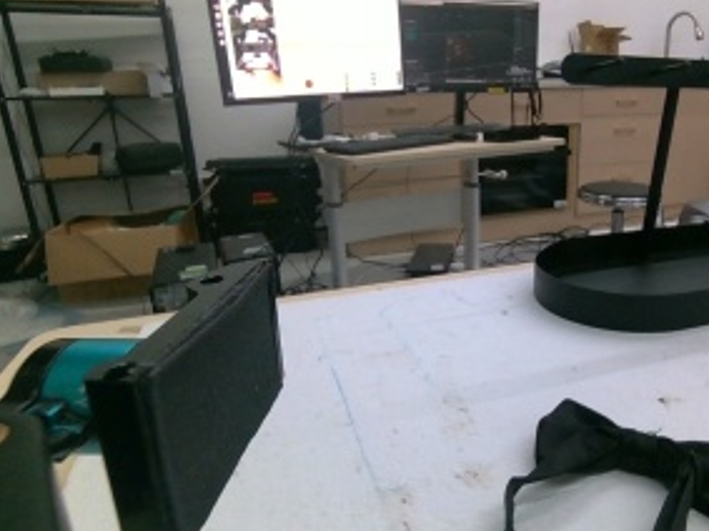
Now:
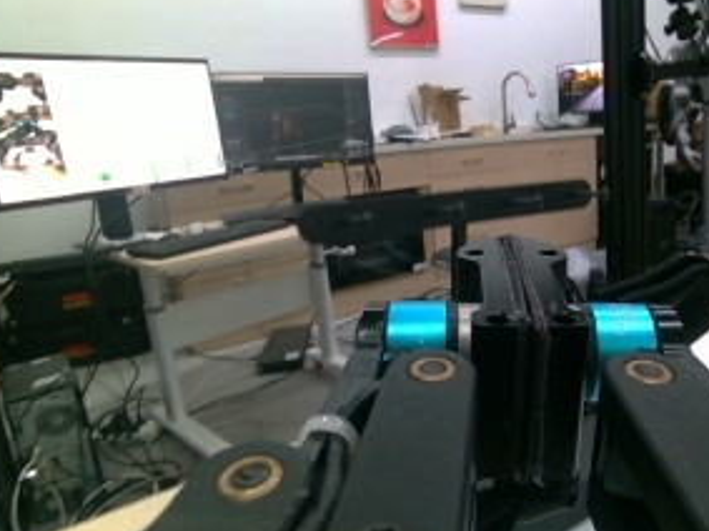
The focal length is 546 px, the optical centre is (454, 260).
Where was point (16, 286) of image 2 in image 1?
[220, 180]
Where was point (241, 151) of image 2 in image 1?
[417, 71]
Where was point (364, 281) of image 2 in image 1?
[503, 212]
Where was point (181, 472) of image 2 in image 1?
hidden
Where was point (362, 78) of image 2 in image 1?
[533, 7]
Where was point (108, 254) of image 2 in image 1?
[307, 150]
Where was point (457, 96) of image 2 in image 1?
[618, 35]
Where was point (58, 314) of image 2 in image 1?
[248, 208]
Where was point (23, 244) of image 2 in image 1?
[224, 146]
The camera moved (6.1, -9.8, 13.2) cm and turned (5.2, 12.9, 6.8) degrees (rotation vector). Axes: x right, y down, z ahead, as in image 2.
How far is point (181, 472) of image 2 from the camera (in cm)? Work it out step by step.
Match in image 1: hidden, so can't triangulate
Depth ≈ 152.1 cm
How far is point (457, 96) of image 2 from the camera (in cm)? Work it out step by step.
Match in image 1: (618, 35)
Lens distortion: small
Corrected for the turn = (618, 35) rotated by (-5.2, -12.9, -6.8) degrees = (465, 88)
Shift in x = 465 − 457 = 8 px, too small to triangulate
Depth ≈ 345.5 cm
